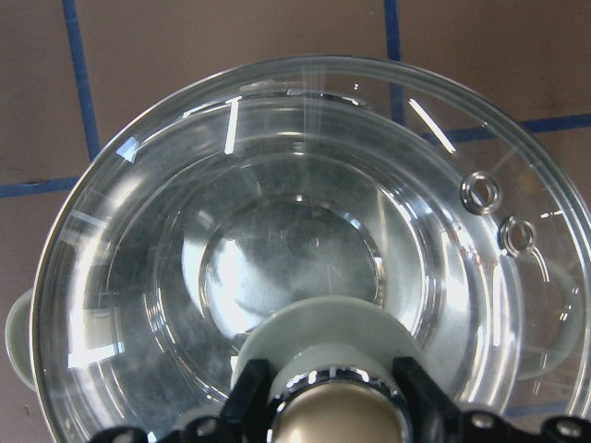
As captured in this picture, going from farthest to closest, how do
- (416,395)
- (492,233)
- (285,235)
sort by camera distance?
1. (285,235)
2. (492,233)
3. (416,395)

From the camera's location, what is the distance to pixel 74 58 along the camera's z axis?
0.347m

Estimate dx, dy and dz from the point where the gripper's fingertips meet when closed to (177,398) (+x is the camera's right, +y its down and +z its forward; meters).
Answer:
(-0.078, 0.037, 0.071)

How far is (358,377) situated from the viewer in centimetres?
13.1

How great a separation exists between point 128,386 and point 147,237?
77mm

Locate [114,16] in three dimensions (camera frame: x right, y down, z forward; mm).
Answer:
(-149, -162, 340)

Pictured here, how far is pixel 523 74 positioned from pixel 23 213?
0.432 meters

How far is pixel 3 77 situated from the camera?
35.0 centimetres

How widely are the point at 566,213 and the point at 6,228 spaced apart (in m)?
0.417

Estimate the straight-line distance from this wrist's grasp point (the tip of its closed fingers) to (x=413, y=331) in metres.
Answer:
0.115

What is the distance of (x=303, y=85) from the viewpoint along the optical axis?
7.73 inches

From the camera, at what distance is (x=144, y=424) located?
20.7 cm

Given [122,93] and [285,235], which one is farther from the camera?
[122,93]

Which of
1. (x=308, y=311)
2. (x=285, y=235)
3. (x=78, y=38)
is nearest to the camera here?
(x=308, y=311)

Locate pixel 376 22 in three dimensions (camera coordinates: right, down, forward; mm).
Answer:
(59, -154, 335)

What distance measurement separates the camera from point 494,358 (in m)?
0.223

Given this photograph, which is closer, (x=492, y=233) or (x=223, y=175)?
(x=492, y=233)

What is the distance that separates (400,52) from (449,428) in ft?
0.971

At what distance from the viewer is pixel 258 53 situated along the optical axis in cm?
34.1

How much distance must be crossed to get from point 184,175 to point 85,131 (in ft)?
0.600

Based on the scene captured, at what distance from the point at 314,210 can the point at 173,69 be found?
0.178m

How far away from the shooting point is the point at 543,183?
7.43 inches

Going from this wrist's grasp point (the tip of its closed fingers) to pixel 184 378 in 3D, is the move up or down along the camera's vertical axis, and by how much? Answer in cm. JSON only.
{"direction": "down", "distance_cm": 3.2}

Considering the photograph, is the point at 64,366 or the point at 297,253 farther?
the point at 297,253

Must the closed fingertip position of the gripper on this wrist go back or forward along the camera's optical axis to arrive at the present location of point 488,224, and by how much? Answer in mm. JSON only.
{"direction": "forward", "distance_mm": 57}

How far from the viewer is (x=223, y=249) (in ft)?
0.893

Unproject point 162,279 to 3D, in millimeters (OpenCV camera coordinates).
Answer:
(-83, 36, 255)
